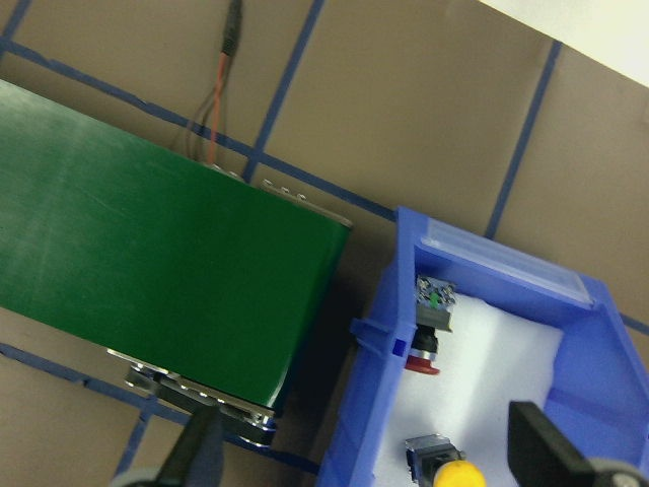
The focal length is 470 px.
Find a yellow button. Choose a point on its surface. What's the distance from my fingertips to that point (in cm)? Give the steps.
Where the fingertips would meet: pixel (361, 413), depth ≈ 16.0 cm
Yellow button: pixel (460, 472), depth ≈ 33.7 cm
Forward = object depth - fingertip depth = 33.7 - 16.0 = 17.7 cm
Right of the fingertips ≈ 8.4 cm
Down from the fingertips ≈ 10.6 cm
Total distance = √(forward² + right² + down²) = √(17.7² + 8.4² + 10.6²) = 22.3 cm
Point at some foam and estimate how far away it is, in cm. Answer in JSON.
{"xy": [497, 355], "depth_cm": 40.7}
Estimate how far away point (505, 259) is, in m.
0.391
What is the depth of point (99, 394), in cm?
40.1
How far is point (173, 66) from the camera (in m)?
0.427
